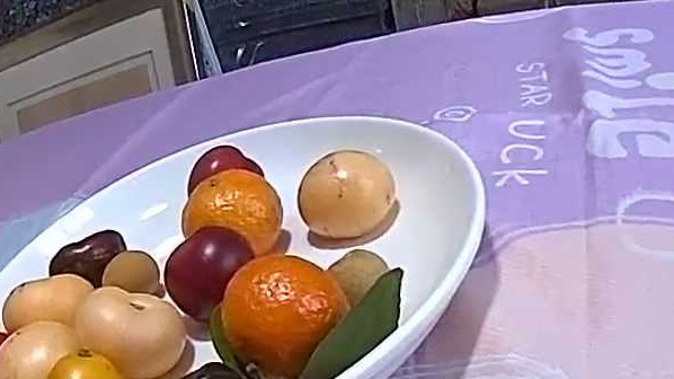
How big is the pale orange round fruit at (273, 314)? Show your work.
Physical size ≈ 4.0 cm
Opposite edges: (241, 358), (313, 262)
Size in pixels = √((313 − 241)² + (358 − 262)²) = 120 px
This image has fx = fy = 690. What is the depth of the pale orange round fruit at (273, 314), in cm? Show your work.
Distance from the camera = focal length × physical size / size in pixels = 690 × 4.0 / 120 = 23.0 cm
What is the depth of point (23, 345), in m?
0.250
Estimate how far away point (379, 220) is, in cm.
32.0
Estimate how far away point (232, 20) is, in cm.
135.7
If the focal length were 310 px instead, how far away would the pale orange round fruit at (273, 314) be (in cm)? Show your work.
Distance from the camera = focal length × physical size / size in pixels = 310 × 4.0 / 120 = 10.3 cm
